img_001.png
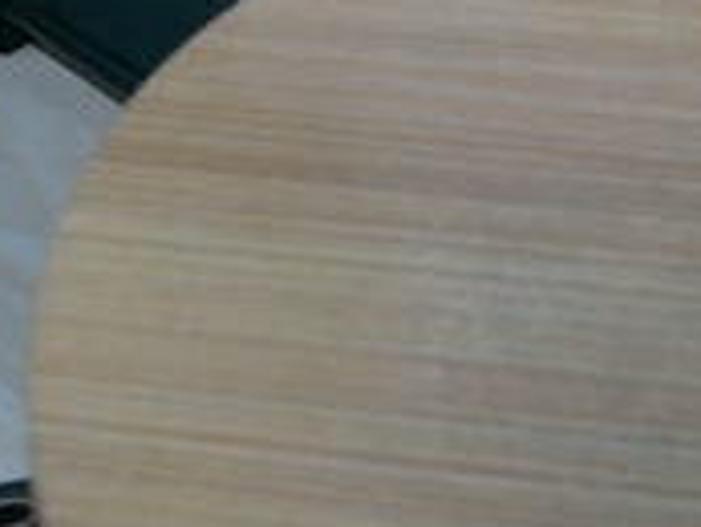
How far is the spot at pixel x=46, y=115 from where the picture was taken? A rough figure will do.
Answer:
approx. 26 centimeters
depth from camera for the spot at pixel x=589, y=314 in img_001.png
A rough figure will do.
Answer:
approx. 5 centimeters
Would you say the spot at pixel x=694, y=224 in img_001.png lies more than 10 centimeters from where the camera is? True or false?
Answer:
false
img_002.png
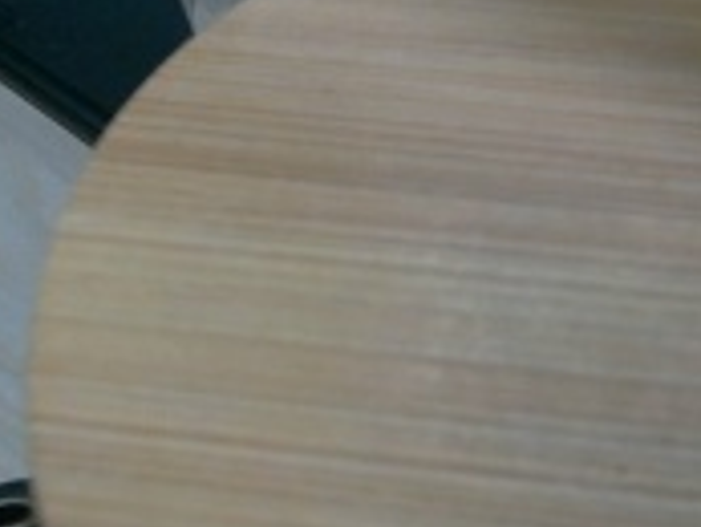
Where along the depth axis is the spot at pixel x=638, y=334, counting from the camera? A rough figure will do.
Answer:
approx. 5 centimeters
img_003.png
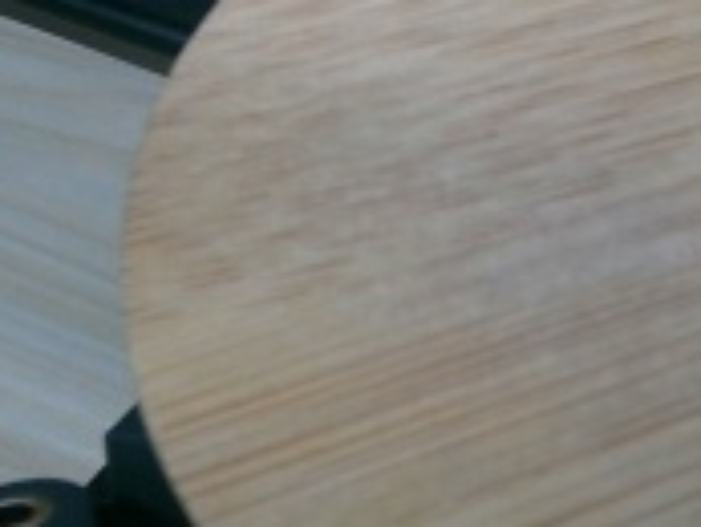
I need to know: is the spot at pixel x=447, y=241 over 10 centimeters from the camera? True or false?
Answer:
false
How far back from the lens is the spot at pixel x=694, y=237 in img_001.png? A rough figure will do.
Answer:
approx. 5 centimeters
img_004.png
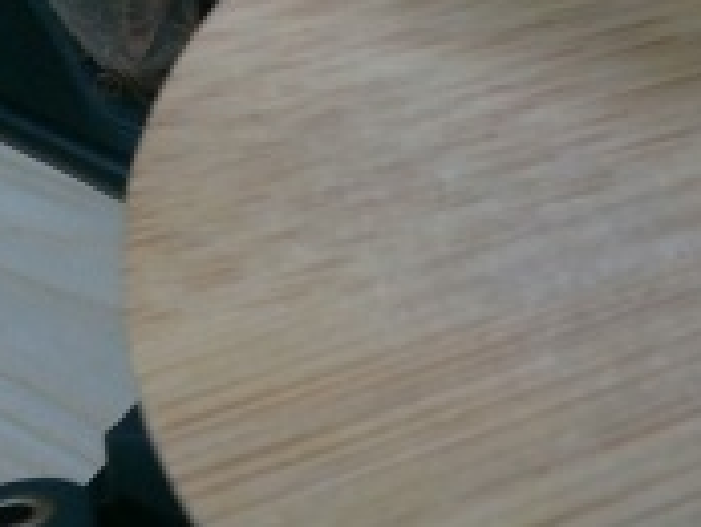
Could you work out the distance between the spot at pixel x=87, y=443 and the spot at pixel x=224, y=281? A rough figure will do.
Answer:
approx. 13 centimeters
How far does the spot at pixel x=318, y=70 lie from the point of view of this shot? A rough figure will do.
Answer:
approx. 7 centimeters
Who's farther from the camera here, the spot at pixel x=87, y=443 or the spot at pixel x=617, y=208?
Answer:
the spot at pixel x=87, y=443
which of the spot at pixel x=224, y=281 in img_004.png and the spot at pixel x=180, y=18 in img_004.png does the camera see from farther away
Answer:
the spot at pixel x=180, y=18 in img_004.png
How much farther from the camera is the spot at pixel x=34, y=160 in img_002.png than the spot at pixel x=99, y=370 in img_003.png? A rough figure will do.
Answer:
7 centimeters
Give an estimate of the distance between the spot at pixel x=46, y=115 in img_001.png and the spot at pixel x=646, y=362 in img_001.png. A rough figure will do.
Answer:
approx. 24 centimeters
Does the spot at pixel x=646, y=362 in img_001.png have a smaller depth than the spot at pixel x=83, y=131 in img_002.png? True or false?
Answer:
true
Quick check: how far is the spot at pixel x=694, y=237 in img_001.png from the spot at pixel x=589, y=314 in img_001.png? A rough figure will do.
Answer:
approx. 1 centimeter
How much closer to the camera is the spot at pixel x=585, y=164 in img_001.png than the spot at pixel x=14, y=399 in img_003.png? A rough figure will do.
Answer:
12 centimeters
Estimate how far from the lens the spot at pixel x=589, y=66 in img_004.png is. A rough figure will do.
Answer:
approx. 7 centimeters
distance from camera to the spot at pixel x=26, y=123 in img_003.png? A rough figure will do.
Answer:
approx. 22 centimeters
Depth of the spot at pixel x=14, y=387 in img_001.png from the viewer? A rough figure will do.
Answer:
approx. 21 centimeters
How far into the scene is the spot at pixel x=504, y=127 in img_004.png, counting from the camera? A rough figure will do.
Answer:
approx. 7 centimeters
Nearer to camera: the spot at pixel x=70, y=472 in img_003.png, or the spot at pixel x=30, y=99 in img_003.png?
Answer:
the spot at pixel x=70, y=472 in img_003.png
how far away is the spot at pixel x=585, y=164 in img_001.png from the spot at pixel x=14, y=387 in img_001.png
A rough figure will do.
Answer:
approx. 17 centimeters
